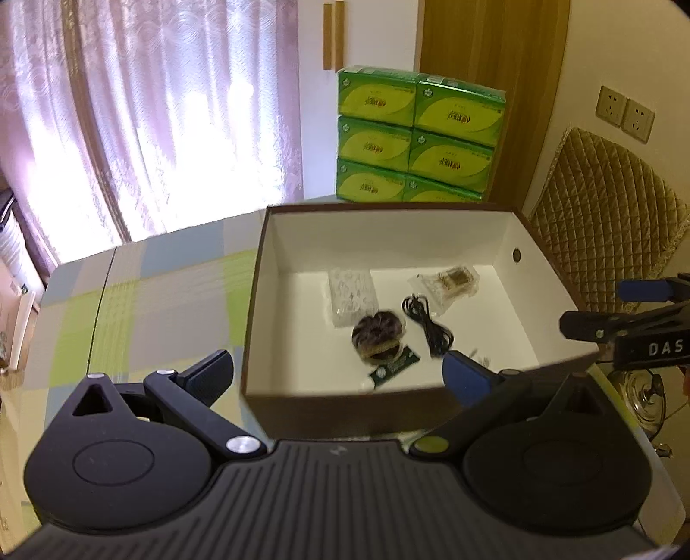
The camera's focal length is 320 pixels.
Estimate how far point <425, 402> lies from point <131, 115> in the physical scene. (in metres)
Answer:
1.38 m or so.
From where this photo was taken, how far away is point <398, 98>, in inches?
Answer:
Point <398, 98> sits about 17 in away.
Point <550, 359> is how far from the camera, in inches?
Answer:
It's 13 in away.
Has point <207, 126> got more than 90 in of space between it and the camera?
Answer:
nope
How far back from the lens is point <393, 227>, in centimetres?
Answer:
Approximately 42 cm.
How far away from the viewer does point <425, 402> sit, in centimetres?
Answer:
Estimated at 24 cm.
